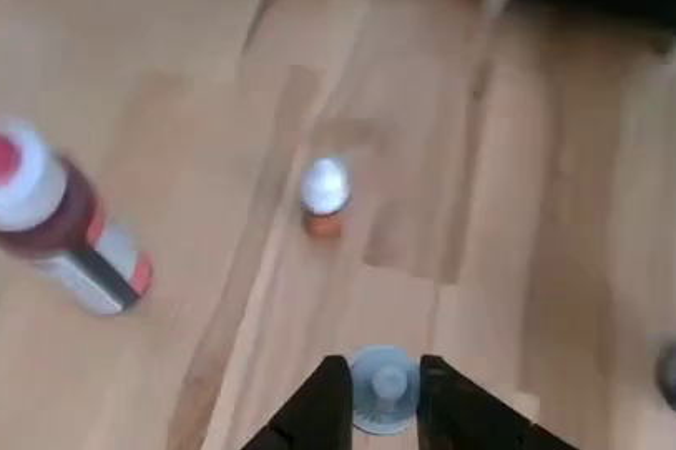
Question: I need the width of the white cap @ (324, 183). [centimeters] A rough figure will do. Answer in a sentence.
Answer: Edge to edge, the white cap @ (324, 183) spans 2 centimeters.

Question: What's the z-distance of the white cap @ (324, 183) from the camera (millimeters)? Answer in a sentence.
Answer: The white cap @ (324, 183) appears at a camera distance of 210 millimeters.

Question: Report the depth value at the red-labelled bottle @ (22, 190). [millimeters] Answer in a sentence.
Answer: Seen from the camera, the red-labelled bottle @ (22, 190) lies at a depth of 145 millimeters.

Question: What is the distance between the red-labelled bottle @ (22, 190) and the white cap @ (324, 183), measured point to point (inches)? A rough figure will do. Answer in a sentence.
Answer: From the red-labelled bottle @ (22, 190) to the white cap @ (324, 183) it is 4 inches.

